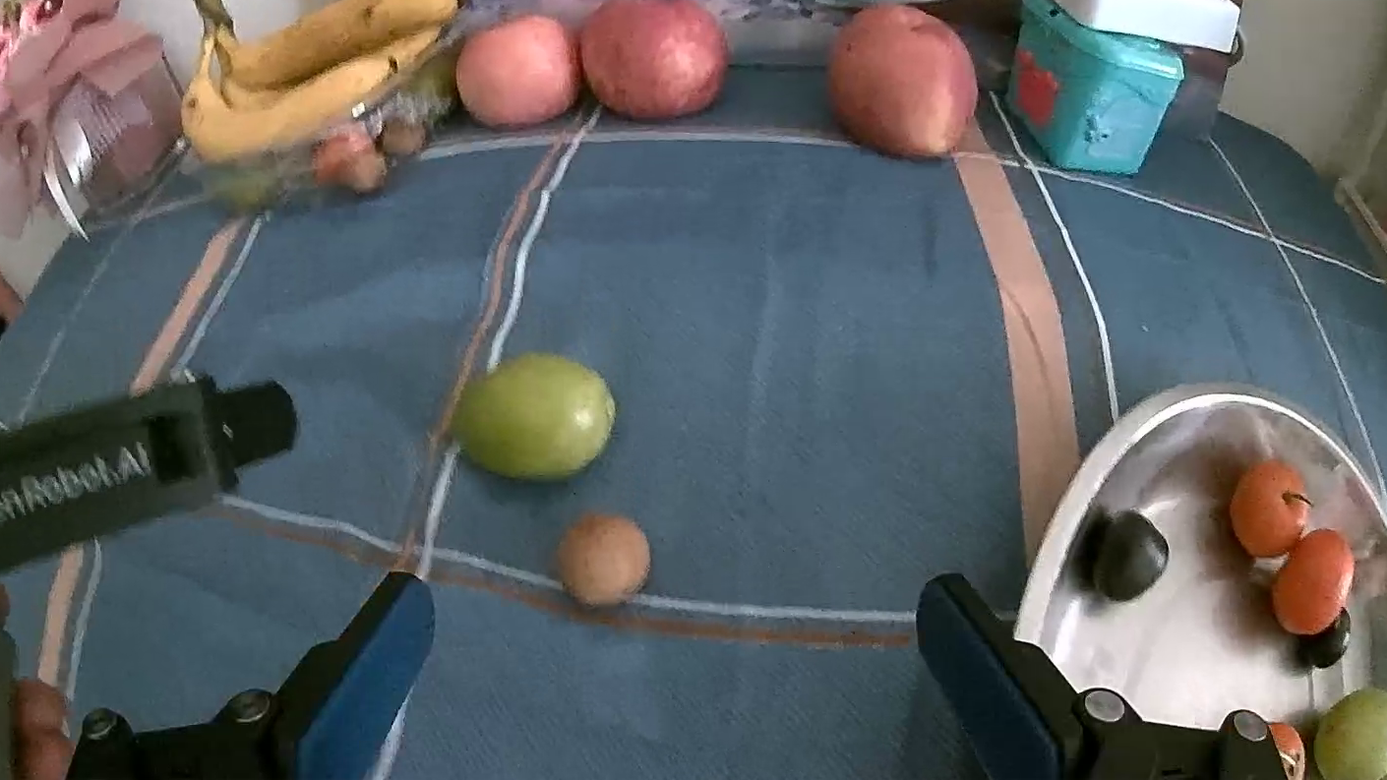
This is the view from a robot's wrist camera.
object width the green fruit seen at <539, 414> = 4.6 centimeters
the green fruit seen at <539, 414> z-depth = 17.0 centimeters
